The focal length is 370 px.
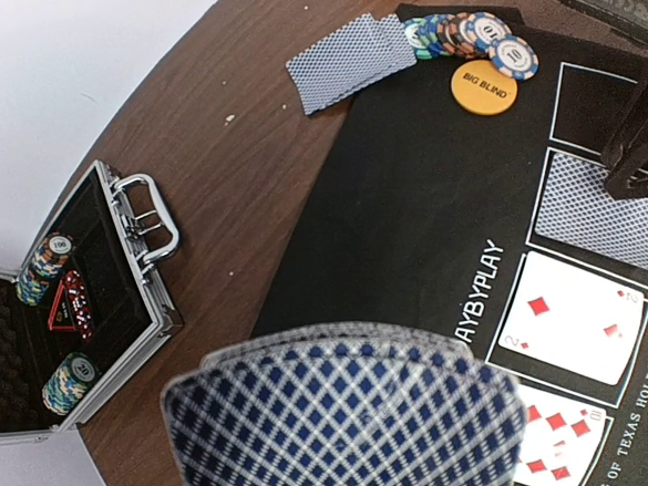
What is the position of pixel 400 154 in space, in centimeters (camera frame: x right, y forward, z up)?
(5.2, 24.6, 6.1)

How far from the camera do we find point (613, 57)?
0.202 meters

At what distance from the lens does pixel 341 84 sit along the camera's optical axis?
270mm

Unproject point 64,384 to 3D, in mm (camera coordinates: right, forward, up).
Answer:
(-245, 275, -130)

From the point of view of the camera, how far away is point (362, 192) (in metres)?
0.249

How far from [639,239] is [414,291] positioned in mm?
153

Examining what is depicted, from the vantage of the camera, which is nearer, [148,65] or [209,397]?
[209,397]

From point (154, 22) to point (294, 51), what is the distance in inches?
7.90

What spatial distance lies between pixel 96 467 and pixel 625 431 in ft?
1.532

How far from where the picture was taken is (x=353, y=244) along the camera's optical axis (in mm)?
243

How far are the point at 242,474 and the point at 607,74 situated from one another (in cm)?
31.5

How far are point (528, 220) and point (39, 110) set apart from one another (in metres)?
0.504

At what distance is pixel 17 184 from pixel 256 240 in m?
0.370

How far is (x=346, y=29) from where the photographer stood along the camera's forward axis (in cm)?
27.2

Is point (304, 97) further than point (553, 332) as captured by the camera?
Yes

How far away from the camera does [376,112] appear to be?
25.9 centimetres

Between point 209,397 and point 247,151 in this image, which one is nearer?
point 209,397

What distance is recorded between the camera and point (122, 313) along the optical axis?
288 mm

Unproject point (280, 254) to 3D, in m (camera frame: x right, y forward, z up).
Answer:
(-0.031, 0.268, -0.008)

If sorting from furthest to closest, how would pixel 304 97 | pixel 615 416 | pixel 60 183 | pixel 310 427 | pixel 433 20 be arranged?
pixel 60 183 > pixel 304 97 > pixel 433 20 > pixel 615 416 > pixel 310 427

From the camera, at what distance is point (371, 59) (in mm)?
263

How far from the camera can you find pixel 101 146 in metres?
0.392

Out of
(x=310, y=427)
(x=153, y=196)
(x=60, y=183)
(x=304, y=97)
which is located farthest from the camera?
(x=60, y=183)
